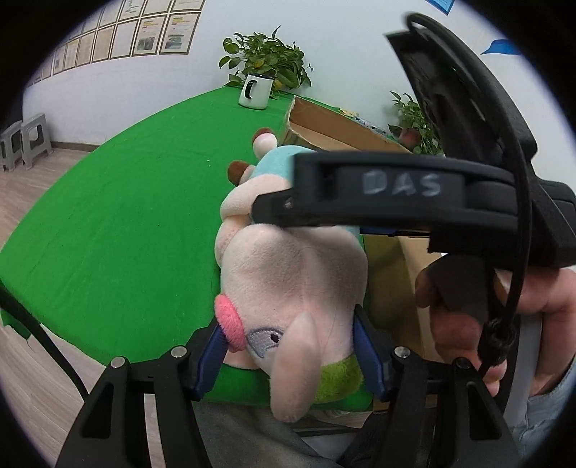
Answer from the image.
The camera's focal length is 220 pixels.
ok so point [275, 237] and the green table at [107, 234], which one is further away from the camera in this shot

the green table at [107, 234]

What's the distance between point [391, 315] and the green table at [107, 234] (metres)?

~0.274 meters

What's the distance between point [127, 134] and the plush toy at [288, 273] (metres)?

~0.417 meters

